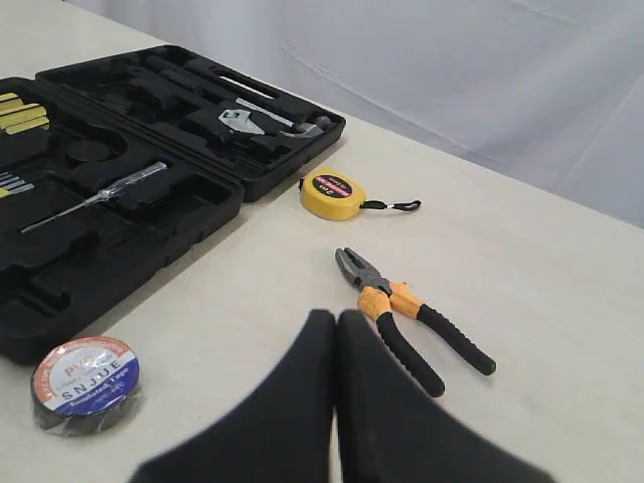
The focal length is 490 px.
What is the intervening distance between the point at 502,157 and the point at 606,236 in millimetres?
266

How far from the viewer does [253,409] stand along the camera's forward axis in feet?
0.239

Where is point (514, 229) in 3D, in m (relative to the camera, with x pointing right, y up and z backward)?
(0.207, -0.009, -0.532)

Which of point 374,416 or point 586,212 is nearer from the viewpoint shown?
point 374,416

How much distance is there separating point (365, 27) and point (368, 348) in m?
0.819

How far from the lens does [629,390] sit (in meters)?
0.377

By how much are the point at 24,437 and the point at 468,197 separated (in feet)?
1.530

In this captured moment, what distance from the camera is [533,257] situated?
49.8 cm

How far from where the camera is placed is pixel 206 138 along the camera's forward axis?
49.8 cm

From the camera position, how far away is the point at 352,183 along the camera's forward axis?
0.498m

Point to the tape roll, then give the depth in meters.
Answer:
(83, 381), 0.264 meters

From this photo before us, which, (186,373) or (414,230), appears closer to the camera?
(186,373)

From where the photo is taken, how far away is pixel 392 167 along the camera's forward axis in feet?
1.912

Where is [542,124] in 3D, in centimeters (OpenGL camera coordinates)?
(33.4, 14.6, -75.2)

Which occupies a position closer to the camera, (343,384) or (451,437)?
(451,437)

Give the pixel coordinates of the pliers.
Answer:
(377, 304)

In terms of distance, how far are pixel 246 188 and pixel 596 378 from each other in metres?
0.320

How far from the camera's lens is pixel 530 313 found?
0.425 m

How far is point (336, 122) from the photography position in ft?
1.950
